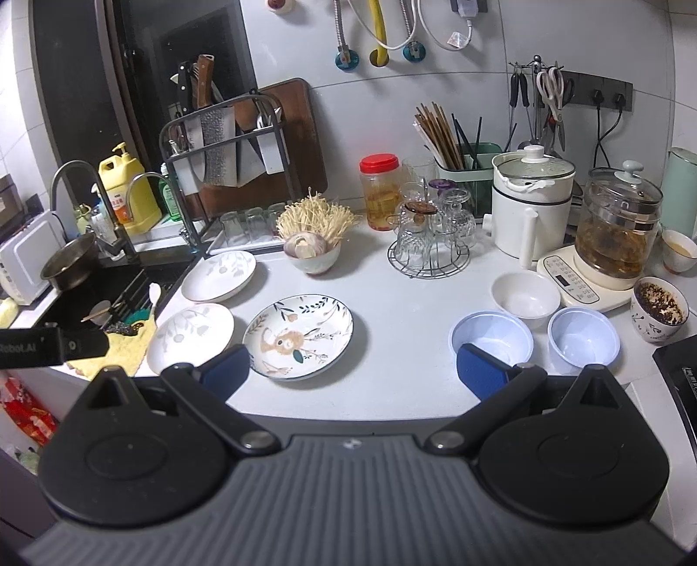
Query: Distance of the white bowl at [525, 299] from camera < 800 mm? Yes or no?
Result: yes
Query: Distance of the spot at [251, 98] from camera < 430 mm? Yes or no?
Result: no
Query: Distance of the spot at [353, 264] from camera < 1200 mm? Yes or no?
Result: yes
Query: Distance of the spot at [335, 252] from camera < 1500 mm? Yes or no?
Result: yes
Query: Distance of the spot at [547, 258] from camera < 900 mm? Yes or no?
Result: yes
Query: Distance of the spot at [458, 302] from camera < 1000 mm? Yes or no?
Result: yes
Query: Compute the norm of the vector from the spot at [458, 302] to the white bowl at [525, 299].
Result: 123 mm
